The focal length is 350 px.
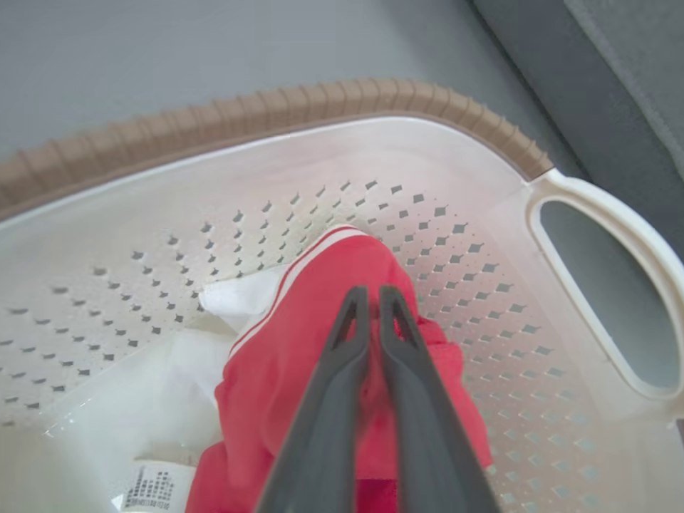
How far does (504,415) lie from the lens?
173 millimetres

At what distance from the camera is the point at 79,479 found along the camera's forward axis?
16.8 centimetres

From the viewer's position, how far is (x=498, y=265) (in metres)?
0.143

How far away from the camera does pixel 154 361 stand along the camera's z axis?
18.5 cm

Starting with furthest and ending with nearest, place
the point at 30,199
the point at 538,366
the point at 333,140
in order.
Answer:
the point at 538,366 > the point at 333,140 > the point at 30,199

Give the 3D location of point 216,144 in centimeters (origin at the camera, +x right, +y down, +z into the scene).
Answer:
(-3.1, -2.8, 8.9)

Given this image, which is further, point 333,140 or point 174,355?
point 174,355

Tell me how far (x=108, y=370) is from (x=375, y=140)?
0.547 feet

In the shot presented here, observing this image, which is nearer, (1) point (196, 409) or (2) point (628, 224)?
(2) point (628, 224)

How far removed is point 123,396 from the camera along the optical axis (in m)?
0.180

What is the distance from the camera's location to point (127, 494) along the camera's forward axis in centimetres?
16.9

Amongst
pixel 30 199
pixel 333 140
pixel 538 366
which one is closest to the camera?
pixel 30 199

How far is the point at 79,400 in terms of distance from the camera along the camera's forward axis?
173 millimetres

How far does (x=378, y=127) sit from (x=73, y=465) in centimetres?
20.3

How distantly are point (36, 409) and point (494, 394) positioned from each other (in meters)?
0.213

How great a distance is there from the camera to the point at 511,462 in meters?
0.173

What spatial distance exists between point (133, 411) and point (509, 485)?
0.638 feet

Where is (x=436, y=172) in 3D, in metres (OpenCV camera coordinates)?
(0.035, -0.031, 0.127)

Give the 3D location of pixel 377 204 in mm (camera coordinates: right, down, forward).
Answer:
(16, -22, 149)

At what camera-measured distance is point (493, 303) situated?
15.3cm

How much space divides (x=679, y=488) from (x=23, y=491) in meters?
0.270

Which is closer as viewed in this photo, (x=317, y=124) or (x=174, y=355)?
(x=317, y=124)

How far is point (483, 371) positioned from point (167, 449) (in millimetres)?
163
